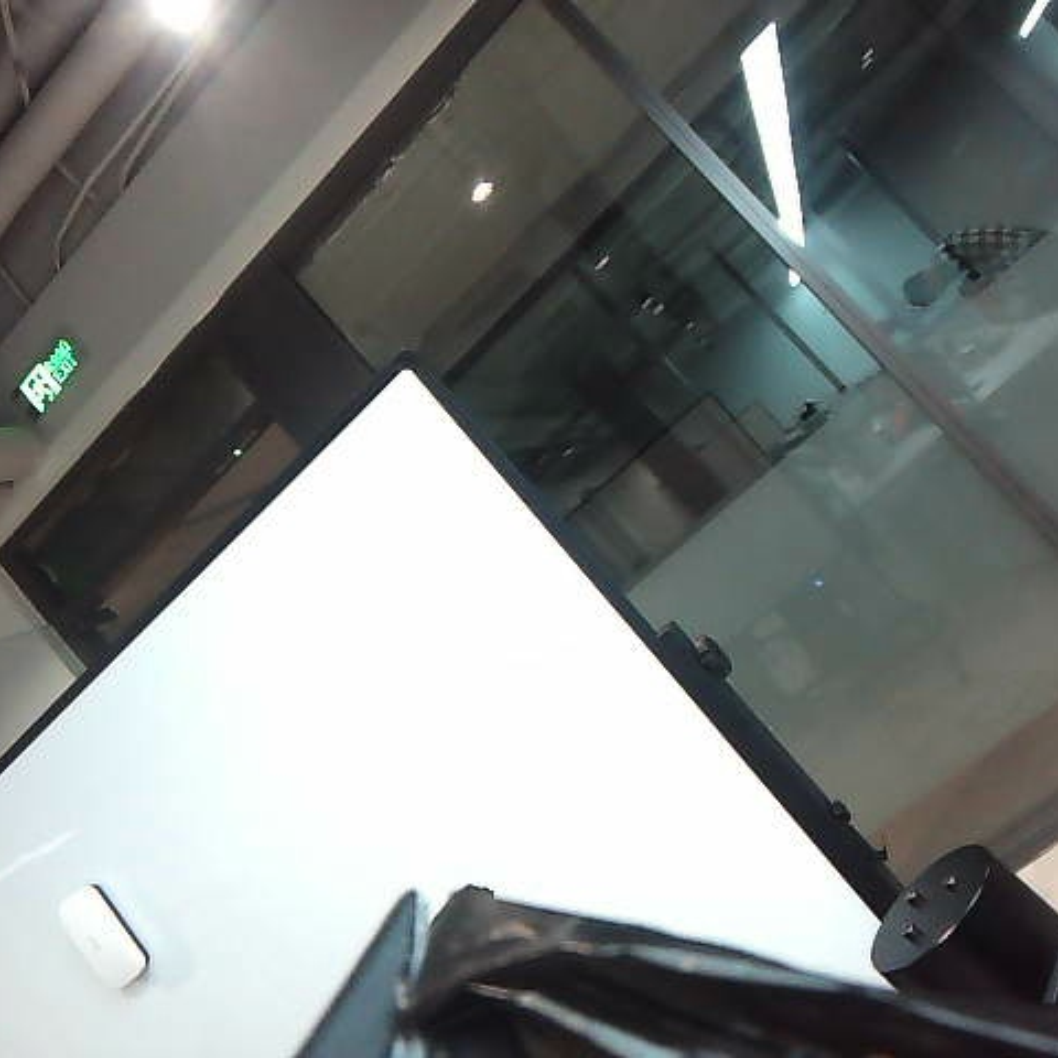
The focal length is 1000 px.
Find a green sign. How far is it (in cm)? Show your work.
Pixel: (49, 375)
Endpoints: (29, 400), (77, 348)
Apparent span = sqrt((77 - 29)^2 + (400 - 348)^2) = 71 px
Actual span: about 22.6 cm
Depth = focal length * actual span / apparent span = 1000 * 22.6 / 71 = 318.3 cm
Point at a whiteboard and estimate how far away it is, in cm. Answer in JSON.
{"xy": [391, 699], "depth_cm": 111.3}
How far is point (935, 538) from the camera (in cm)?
273.3
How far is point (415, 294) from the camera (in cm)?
315.0
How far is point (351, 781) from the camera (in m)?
1.134
